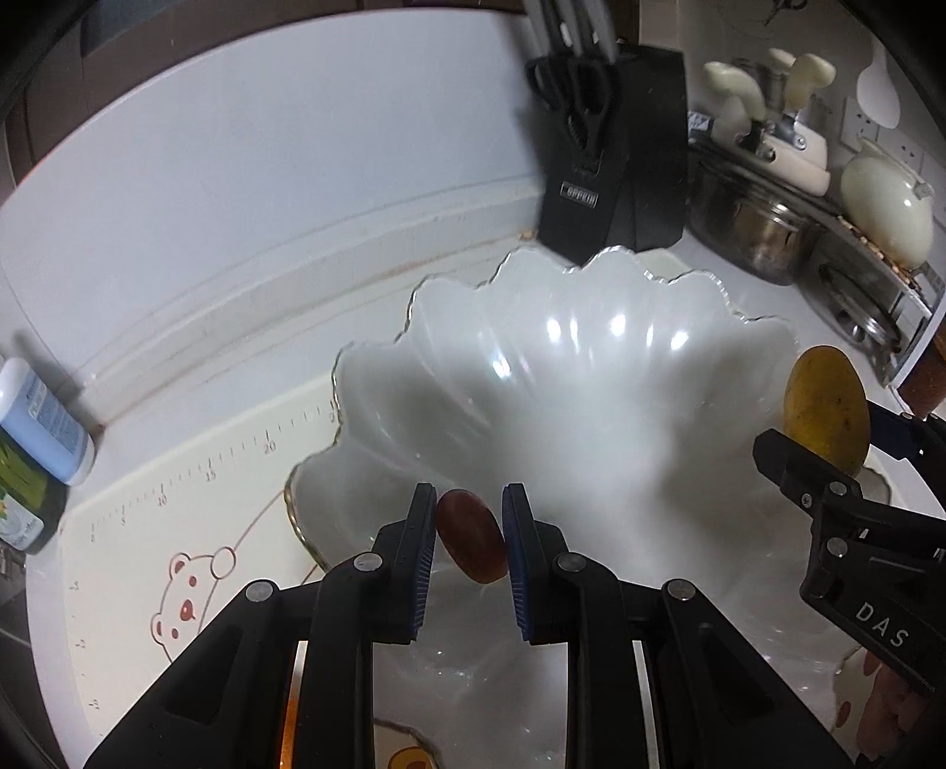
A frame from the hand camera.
Is the small dark red oval fruit near (467, 530) positioned on the right or on the left of the white scalloped bowl near (612, 388), as seen in the image?
A. left B. right
-> A.
In the image, to move the white scalloped bowl near (612, 388) to the small dark red oval fruit near (467, 530), is the direction down or up?
A. up B. down
-> B.
Does the width of the small dark red oval fruit near (467, 530) fall short of 3 centimeters?
A. No B. Yes
-> B.
From the camera's point of view, does the small dark red oval fruit near (467, 530) need to move closer or farther to get to the white scalloped bowl near (612, 388)?
A. farther B. closer
-> A.
